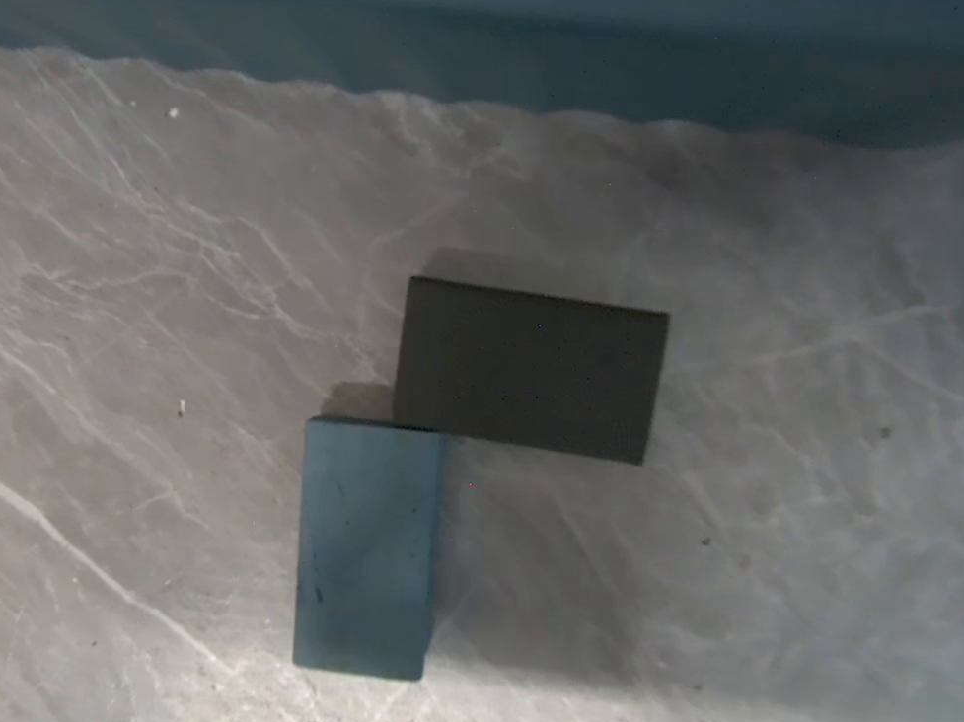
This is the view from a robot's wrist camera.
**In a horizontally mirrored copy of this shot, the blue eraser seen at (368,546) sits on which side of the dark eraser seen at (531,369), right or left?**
right

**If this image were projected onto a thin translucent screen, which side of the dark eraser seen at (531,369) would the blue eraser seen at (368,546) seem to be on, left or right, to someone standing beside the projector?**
left

